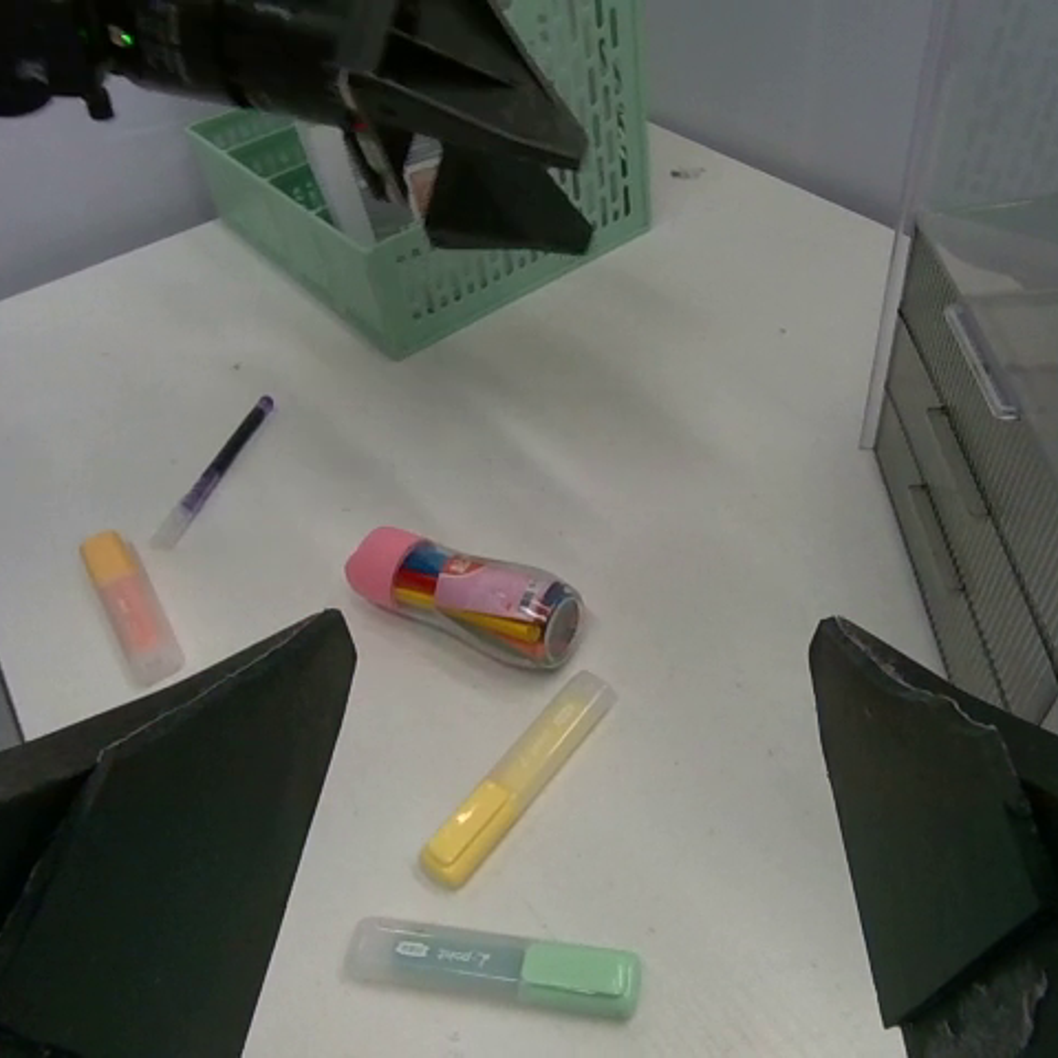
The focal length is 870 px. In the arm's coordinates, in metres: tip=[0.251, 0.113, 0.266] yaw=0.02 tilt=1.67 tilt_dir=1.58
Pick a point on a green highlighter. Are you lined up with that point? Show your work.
Green highlighter: pixel (574, 979)
Going straight down, the gripper lands at: (631, 1044)
Error right in the picture ≈ -0.022 m
Error up in the picture ≈ 0.019 m
Picture right, in the arm's axes = (cos(yaw), sin(yaw)) = (cos(0.02), sin(0.02)) = (1.000, 0.020)
Picture up, in the arm's axes = (-sin(yaw), cos(yaw)) = (-0.020, 1.000)
Move = error right × picture right + error up × picture up = -0.022 × (1.000, 0.020) + 0.019 × (-0.020, 1.000) = (-0.022, 0.019) m
Goal = tip + move = (0.251, 0.113) + (-0.022, 0.019) = (0.229, 0.132) m
Length of the move = √((-0.022)² + 0.019²) = 0.029 m
Lined up (within 0.02 m)? 0.029 ≥ 0.02, so no
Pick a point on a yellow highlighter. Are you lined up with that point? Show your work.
Yellow highlighter: pixel (494, 805)
Going straight down, the gripper lands at: (631, 1044)
Error right in the picture ≈ -0.059 m
Error up in the picture ≈ 0.091 m
Picture right, in the arm's axes = (cos(yaw), sin(yaw)) = (cos(0.02), sin(0.02)) = (1.000, 0.020)
Picture up, in the arm's axes = (-sin(yaw), cos(yaw)) = (-0.020, 1.000)
Move = error right × picture right + error up × picture up = -0.059 × (1.000, 0.020) + 0.091 × (-0.020, 1.000) = (-0.061, 0.090) m
Goal = tip + move = (0.251, 0.113) + (-0.061, 0.090) = (0.190, 0.203) m
Length of the move = √((-0.061)² + 0.090²) = 0.109 m
Lined up (within 0.02 m)? 0.109 ≥ 0.02, so no
